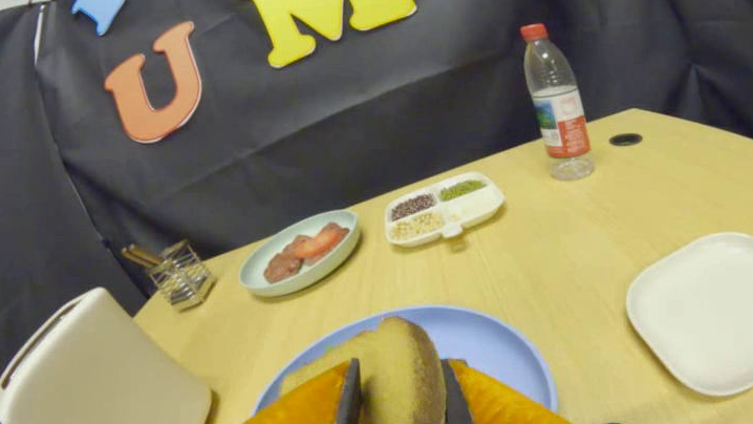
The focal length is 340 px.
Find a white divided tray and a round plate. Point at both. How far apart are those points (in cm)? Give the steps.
White divided tray: pixel (437, 221), depth ≈ 42.9 cm
Round plate: pixel (307, 227), depth ≈ 56.2 cm
Gap across the image ≈ 21.0 cm
Depth gap = 56.2 − 42.9 = 13.3 cm
Straight-line distance = √(gap across the image² + depth gap²) = √(21.0² + 13.3²) = 24.9 cm
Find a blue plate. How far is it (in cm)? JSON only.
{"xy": [470, 337], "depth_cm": 21.9}
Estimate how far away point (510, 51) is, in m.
0.636
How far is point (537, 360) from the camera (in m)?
0.167
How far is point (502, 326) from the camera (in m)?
0.202
